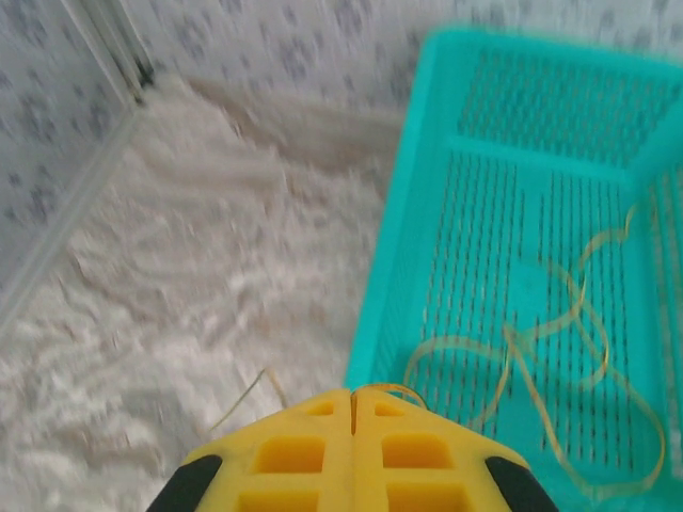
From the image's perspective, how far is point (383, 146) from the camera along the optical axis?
1.384ft

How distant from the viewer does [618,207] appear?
389 mm

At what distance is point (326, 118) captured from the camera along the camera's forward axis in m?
0.44

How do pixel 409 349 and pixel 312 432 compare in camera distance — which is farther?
pixel 409 349

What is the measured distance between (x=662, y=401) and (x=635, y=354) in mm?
37

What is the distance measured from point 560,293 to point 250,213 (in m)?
0.28

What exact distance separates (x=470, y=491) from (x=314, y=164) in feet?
1.24

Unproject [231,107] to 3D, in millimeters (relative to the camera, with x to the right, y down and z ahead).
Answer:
(-122, -158, 441)

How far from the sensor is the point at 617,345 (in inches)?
13.14

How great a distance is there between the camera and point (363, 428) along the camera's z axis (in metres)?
0.07

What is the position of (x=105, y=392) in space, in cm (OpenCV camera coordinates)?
(-18.3, 10.3, 31.5)

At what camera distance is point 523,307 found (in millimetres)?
346

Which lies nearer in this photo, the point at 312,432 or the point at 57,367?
the point at 312,432

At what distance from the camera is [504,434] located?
11.99 inches

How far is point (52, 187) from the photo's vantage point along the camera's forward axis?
427 mm

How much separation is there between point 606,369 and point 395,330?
0.17 m

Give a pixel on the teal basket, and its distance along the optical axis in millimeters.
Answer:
(384, 267), 248 millimeters

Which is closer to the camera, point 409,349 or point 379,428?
point 379,428
